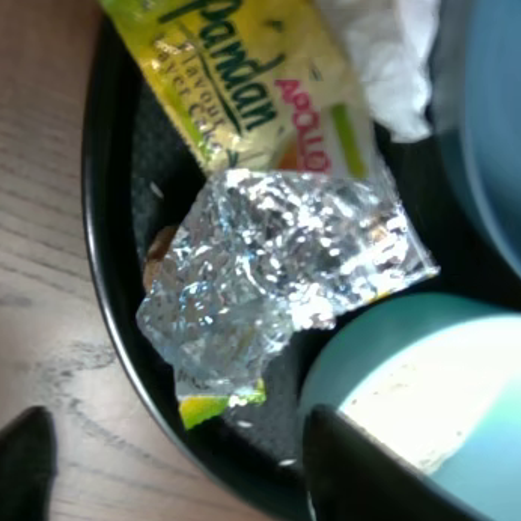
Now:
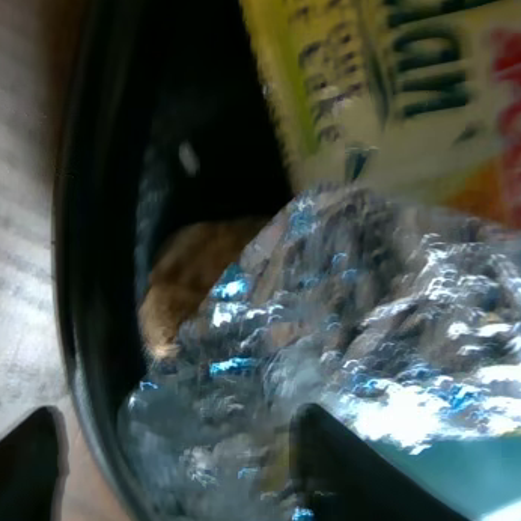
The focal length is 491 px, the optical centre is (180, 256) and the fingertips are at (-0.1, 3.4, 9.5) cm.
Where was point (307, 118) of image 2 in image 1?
[201, 142]
